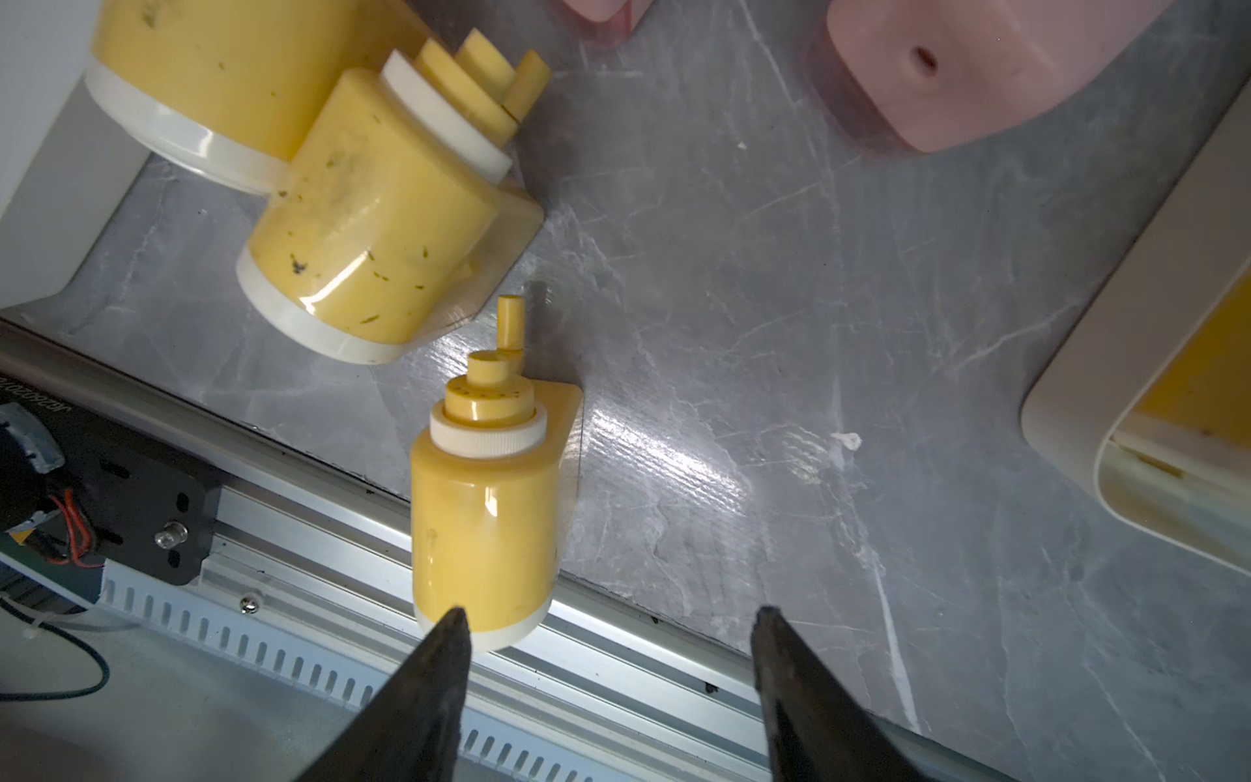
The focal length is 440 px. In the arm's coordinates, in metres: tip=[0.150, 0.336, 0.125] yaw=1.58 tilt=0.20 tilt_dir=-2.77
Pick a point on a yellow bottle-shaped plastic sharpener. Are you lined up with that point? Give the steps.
Yellow bottle-shaped plastic sharpener: pixel (497, 451)
Going straight down, the gripper lands at: (633, 428)
Offset right in the picture ≈ -0.036 m
Offset up in the picture ≈ 0.022 m (as if seen from straight overhead; perspective puts the point's pixel below the landing spot)
Picture right, in the arm's axes = (cos(yaw), sin(yaw)) = (cos(1.58), sin(1.58)) = (-0.009, 1.000)
Picture up, in the arm's axes = (-sin(yaw), cos(yaw)) = (-1.000, -0.009)
Move = offset right × picture right + offset up × picture up = -0.036 × (-0.009, 1.000) + 0.022 × (-1.000, -0.009) = (-0.022, -0.036) m
Goal = tip + move = (0.150, 0.336) + (-0.022, -0.036) = (0.128, 0.300) m
Length of the move = √((-0.022)² + (-0.036)²) = 0.042 m
Lined up (within 0.02 m)? 0.042 ≥ 0.02, so no
